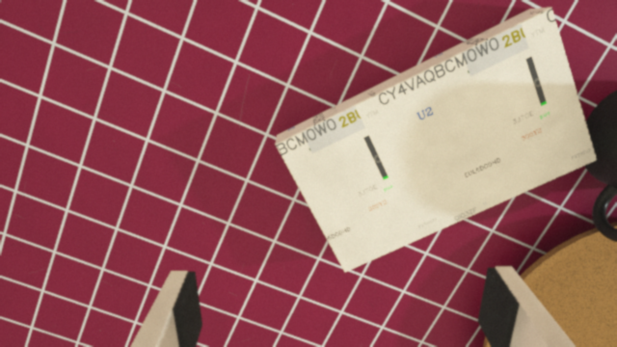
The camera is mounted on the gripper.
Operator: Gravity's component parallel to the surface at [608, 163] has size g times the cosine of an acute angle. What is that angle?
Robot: 0 deg.
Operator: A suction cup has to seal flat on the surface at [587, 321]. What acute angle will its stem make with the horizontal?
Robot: 90 deg.
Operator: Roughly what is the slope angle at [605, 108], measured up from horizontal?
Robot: 90 deg.
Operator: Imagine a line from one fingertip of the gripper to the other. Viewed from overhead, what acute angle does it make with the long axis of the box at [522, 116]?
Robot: 26 deg.
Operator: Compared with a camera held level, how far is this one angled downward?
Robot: 71 deg.
